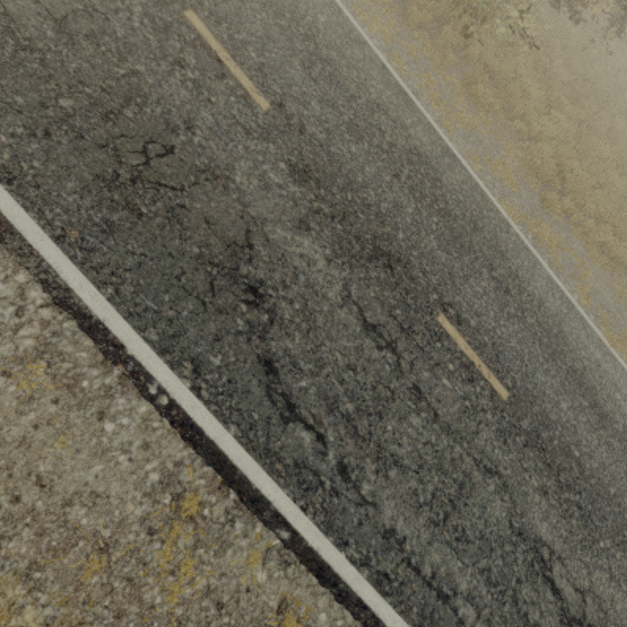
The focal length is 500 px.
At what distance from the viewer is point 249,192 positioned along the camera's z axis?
6.56 metres

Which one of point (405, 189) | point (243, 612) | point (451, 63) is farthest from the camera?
point (451, 63)

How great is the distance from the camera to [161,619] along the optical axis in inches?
200

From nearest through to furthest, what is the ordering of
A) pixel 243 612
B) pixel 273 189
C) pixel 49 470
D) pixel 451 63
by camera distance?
pixel 49 470, pixel 243 612, pixel 273 189, pixel 451 63

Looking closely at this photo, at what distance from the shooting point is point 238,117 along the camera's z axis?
680 centimetres

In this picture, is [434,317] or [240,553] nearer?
[240,553]

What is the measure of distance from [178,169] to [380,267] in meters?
3.17

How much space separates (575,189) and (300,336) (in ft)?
30.6

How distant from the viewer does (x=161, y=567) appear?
5.14 meters

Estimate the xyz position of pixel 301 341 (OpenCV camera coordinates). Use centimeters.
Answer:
(-13, 30, 641)

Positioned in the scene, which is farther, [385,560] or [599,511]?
[599,511]

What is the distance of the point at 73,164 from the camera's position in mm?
5480

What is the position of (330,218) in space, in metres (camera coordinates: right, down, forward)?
(0.25, -1.42, 7.19)

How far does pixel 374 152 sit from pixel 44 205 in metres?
5.05

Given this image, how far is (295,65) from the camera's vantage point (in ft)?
25.4

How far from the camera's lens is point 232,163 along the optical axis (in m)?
6.54

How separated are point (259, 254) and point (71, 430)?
109 inches

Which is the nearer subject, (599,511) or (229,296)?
(229,296)

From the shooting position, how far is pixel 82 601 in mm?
4801

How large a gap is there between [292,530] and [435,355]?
3183 millimetres

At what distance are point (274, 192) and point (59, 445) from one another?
12.6ft

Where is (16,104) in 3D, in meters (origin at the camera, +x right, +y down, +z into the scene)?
(-3.16, -2.26, 5.32)

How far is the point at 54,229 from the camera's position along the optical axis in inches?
207
